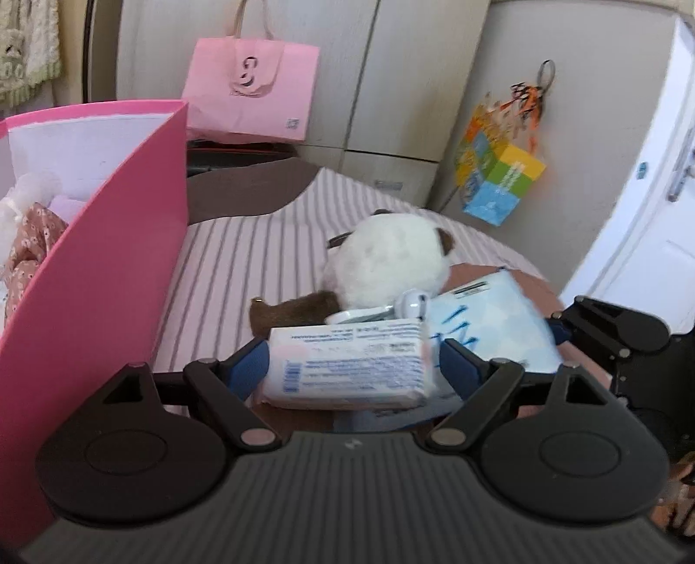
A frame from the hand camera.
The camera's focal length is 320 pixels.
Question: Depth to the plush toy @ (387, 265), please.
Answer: 18.2 cm.

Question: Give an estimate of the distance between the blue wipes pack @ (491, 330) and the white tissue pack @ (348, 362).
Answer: 8.0 cm

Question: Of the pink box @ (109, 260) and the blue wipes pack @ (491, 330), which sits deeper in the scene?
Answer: The blue wipes pack is further.

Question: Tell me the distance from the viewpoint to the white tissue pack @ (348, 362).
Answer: That's 14.6 cm.

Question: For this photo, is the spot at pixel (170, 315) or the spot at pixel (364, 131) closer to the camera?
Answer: The nearer one is the spot at pixel (170, 315).

